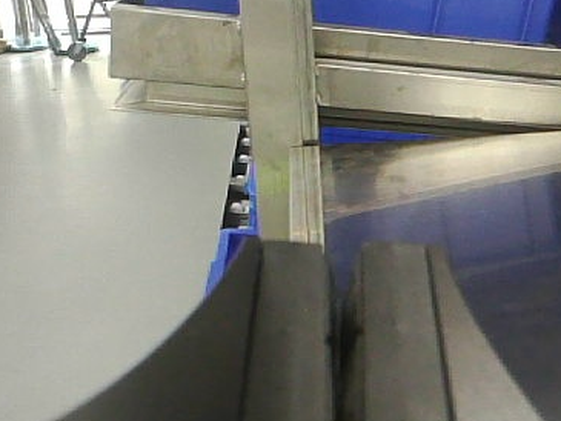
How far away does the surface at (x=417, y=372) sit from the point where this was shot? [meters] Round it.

0.09 m

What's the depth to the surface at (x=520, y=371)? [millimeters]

362 mm

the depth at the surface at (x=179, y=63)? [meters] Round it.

0.70 m

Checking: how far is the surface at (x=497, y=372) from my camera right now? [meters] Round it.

0.09 m

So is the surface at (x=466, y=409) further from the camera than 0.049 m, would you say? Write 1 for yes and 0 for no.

1

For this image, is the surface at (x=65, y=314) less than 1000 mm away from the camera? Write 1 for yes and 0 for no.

0

